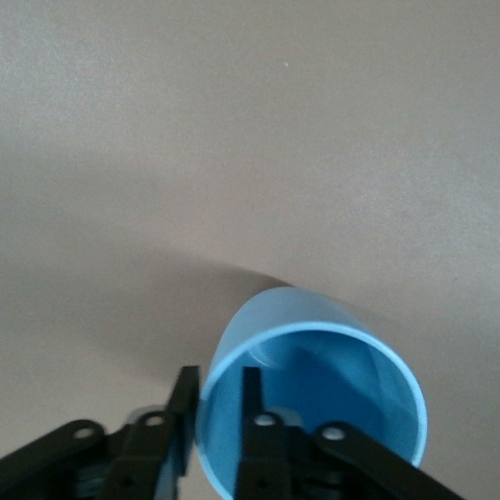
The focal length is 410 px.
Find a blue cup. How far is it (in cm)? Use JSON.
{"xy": [328, 370], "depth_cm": 21.5}
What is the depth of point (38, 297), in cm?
23.2
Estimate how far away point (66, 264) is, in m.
0.229
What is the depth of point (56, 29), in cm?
21.2
